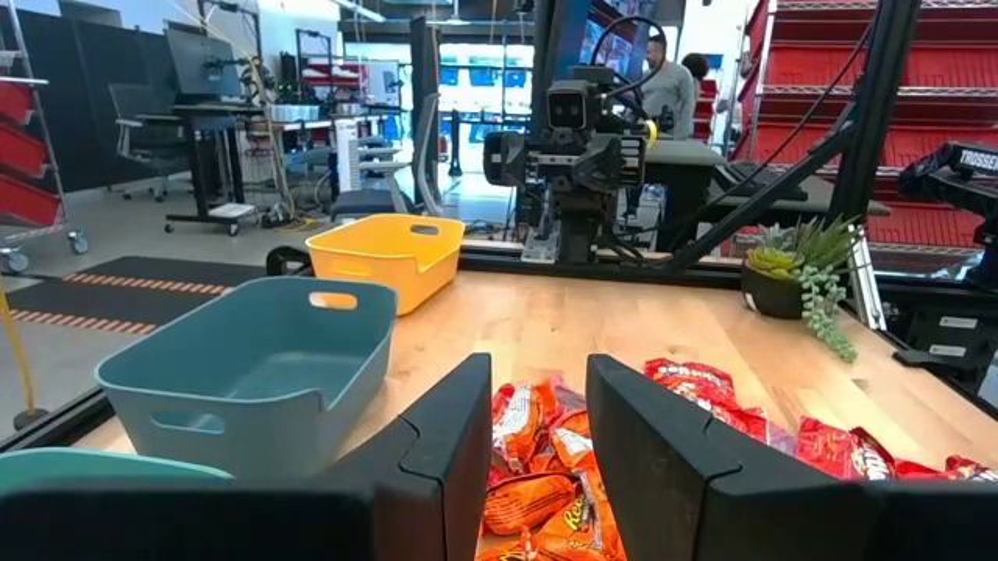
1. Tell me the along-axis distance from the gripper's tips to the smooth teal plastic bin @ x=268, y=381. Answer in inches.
For the fingertips to be even with the smooth teal plastic bin @ x=268, y=381, the arm must advance 11.5 inches.
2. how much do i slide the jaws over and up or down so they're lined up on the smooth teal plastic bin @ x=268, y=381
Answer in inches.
To face the smooth teal plastic bin @ x=268, y=381 head-on, the hand should translate 8.6 inches to the left and 6.9 inches down.
